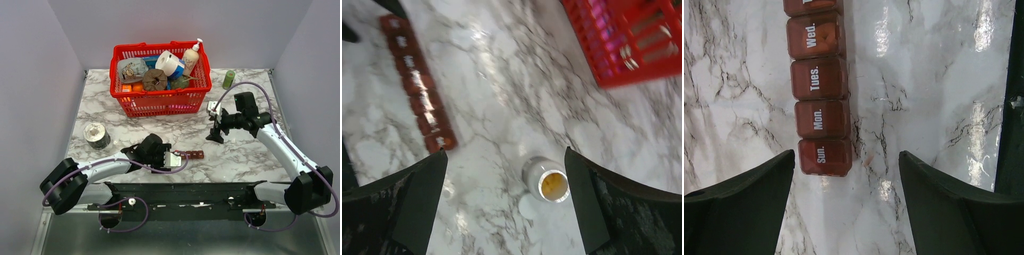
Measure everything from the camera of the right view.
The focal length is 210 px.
Q1. Is the pill containers at (819,106) leftward or rightward of the gripper? Use a full sentence.
A1. In the photo, the pill containers at (819,106) is found to the left of the gripper.

